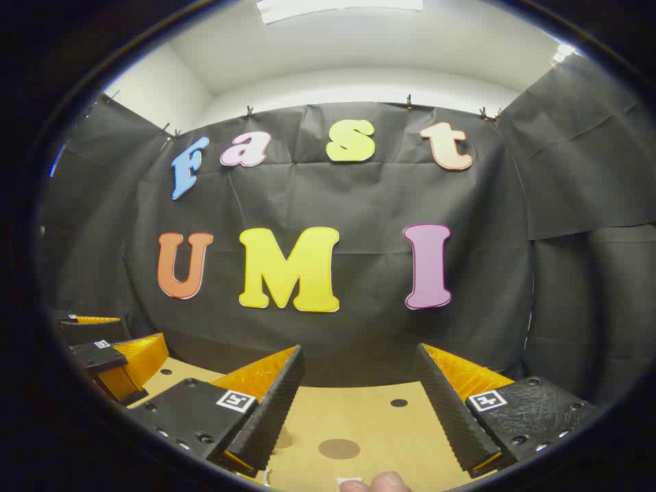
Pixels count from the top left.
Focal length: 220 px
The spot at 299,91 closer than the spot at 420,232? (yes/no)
no
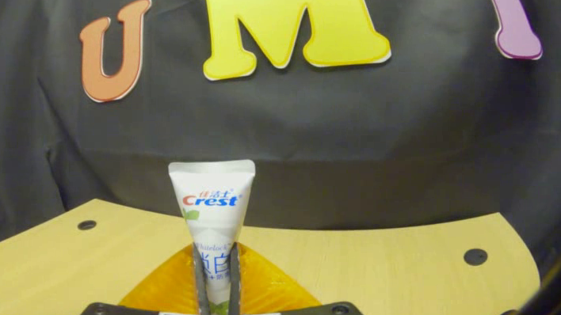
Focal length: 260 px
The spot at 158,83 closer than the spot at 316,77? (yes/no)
no
